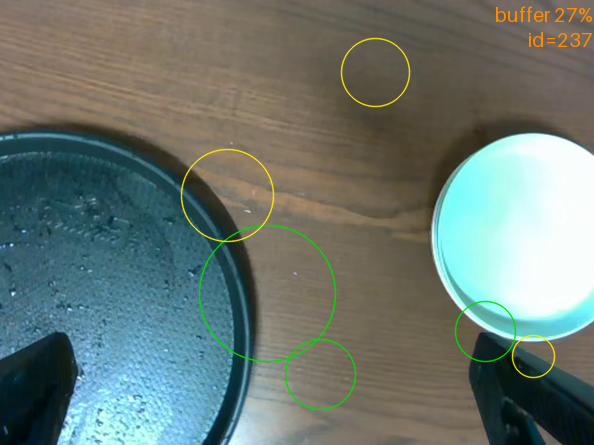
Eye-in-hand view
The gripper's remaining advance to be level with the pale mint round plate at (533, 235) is 27 cm.
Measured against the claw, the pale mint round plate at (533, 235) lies right.
